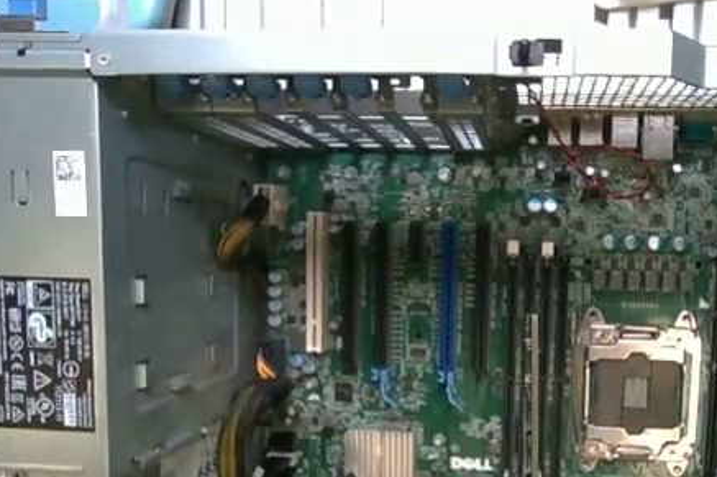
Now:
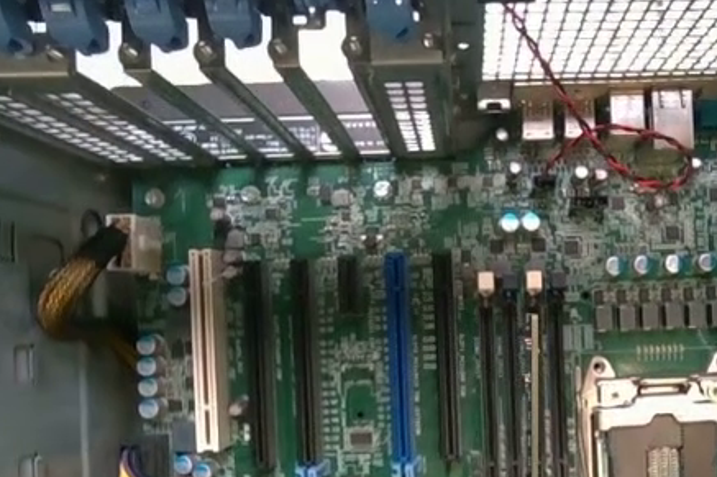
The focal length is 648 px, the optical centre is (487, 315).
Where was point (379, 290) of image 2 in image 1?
[438, 248]
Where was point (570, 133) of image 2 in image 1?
[583, 141]
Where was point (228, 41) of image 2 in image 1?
[350, 95]
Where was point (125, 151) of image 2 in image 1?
[270, 142]
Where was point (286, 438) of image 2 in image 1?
[366, 348]
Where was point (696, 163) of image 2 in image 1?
[677, 168]
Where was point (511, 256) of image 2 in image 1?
[534, 229]
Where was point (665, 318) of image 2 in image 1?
[644, 283]
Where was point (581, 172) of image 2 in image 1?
[590, 171]
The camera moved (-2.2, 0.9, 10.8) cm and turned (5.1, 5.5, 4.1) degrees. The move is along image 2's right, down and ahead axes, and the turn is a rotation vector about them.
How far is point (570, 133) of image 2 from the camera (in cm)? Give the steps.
In image 1: (583, 141)
Lens distortion: small
With the camera's turn undone = (583, 141) rotated by (-5.1, -5.5, -4.1) degrees = (509, 199)
Shift in y = 199 - 133 = 66 px
Pixels from centre = 199 - 315 = -116 px
Depth = (focal length * move down - pixels from centre * move ahead) / shift = (648 * 0.9 - (-116) * 10.8) / 66 = (583.2 - (-1252.8)) / 66 = 1836 / 66 = 27.8 cm
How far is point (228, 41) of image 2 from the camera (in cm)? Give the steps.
In image 1: (350, 95)
Lens distortion: small
With the camera's turn undone = (350, 95) rotated by (-5.1, -5.5, -4.1) degrees = (274, 165)
Shift in y = 165 - 41 = 124 px
Pixels from centre = 165 - 315 = -150 px
Depth = (focal length * move down - pixels from centre * move ahead) / shift = (648 * 0.9 - (-150) * 10.8) / 124 = (583.2 - (-1620)) / 124 = 2203.2 / 124 = 17.8 cm
